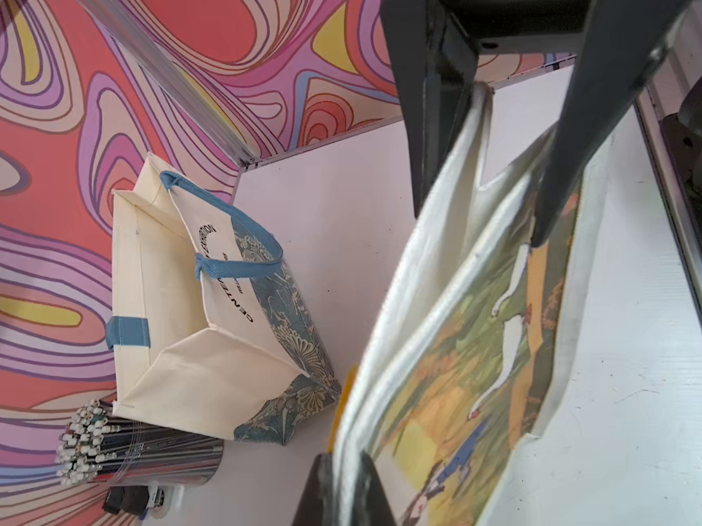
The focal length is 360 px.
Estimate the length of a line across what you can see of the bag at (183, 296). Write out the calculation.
Real size ≈ 25.8 cm
Endpoints: (113, 293), (303, 303)
Size in the image = √((303 − 113)² + (303 − 293)²) = 190 px
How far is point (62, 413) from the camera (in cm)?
50.6
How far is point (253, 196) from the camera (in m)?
0.758
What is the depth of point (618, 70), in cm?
10.1
